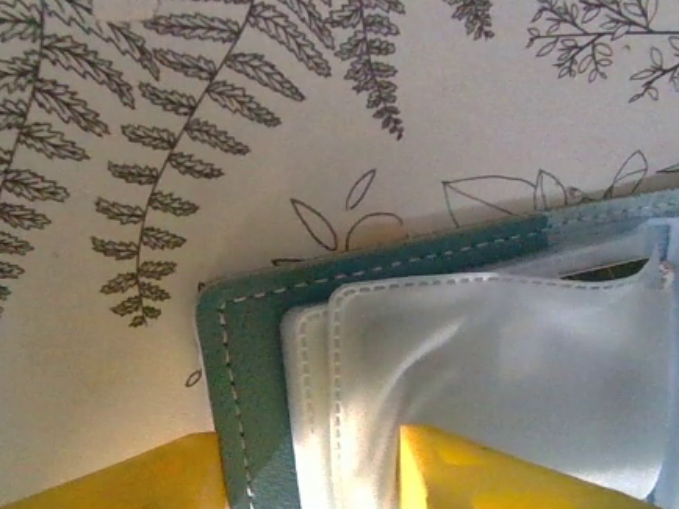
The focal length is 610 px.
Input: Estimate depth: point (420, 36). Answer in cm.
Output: About 8.6 cm from the camera.
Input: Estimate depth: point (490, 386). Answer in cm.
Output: About 9.9 cm from the camera.
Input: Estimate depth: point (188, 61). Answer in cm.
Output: About 7.5 cm from the camera.
